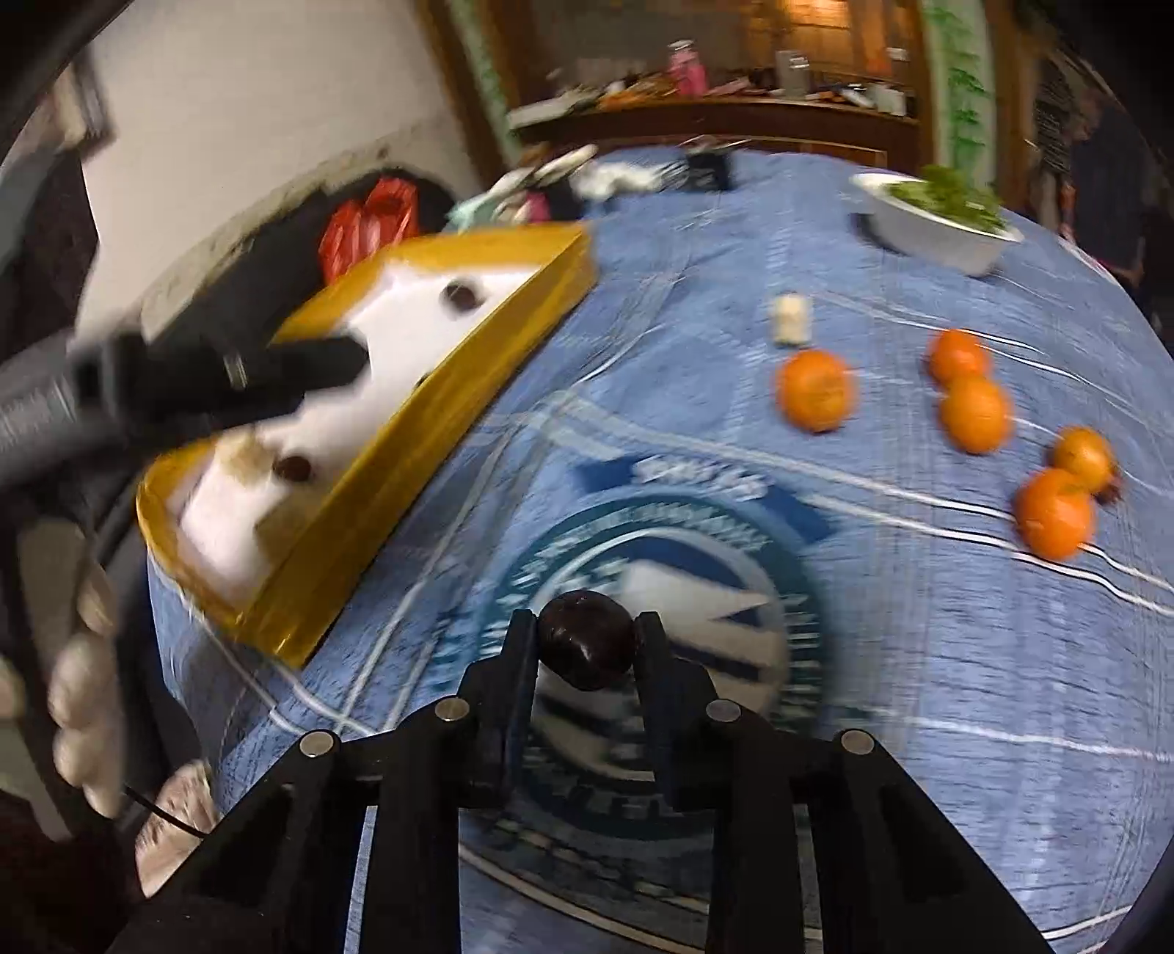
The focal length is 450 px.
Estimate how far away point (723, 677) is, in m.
0.120
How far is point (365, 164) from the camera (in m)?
1.107
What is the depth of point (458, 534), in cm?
16.8
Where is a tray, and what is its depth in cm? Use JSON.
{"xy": [441, 382], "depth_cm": 18.7}
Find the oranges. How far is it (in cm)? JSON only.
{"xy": [817, 387], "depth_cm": 15.1}
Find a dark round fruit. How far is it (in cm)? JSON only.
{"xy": [588, 648], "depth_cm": 10.6}
